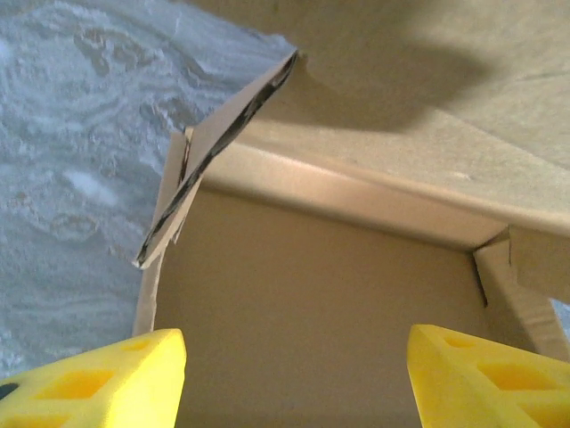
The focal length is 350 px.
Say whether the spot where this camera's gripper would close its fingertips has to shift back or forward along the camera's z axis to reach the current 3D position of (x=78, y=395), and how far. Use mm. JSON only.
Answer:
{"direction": "back", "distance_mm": 23}

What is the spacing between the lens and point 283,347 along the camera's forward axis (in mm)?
208

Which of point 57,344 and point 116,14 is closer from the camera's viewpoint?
point 57,344

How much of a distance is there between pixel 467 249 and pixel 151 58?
31.2 centimetres

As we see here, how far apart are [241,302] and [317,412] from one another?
7.6cm

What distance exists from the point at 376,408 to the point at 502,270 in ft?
0.530

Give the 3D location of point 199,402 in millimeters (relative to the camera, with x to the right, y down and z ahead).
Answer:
(-45, 95, 176)

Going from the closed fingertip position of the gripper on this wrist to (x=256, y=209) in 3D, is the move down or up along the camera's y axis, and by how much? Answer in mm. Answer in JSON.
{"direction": "up", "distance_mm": 38}

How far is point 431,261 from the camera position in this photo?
0.974ft

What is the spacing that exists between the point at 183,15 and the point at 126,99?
0.391ft

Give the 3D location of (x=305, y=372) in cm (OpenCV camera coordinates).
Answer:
(0.9, 9.4, 20.7)

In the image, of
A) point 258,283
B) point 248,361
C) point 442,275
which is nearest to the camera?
point 248,361

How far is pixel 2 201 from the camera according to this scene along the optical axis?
179mm

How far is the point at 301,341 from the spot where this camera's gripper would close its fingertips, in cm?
12.9

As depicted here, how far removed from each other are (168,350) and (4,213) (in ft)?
0.506

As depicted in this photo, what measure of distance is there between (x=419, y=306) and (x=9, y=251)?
0.865ft

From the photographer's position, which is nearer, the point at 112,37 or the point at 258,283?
the point at 258,283

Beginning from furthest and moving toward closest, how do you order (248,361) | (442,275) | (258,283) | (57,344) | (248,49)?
(248,49) > (442,275) > (258,283) > (248,361) > (57,344)

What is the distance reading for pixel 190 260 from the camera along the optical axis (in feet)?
0.680

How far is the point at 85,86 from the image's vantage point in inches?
9.11

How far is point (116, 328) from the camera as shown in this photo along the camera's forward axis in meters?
0.175

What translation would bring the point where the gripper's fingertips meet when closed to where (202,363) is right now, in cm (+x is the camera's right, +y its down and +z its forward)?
(-4.7, 4.4, 9.2)

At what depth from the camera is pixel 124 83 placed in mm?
246

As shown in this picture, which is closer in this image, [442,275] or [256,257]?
[256,257]

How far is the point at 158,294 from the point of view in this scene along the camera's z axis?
0.628 ft

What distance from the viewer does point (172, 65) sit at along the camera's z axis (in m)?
0.274

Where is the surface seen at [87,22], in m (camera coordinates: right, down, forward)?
(-0.150, -0.142, 0.257)
